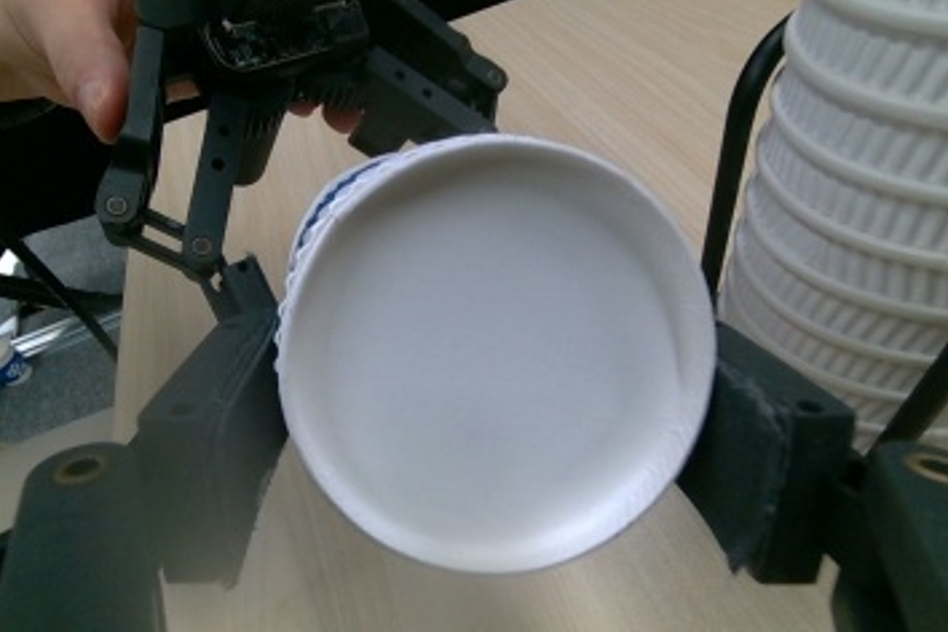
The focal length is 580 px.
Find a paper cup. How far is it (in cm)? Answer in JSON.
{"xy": [496, 341], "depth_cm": 7.9}
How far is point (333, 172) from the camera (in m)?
0.387
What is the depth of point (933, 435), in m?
0.152
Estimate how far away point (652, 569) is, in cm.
18.5
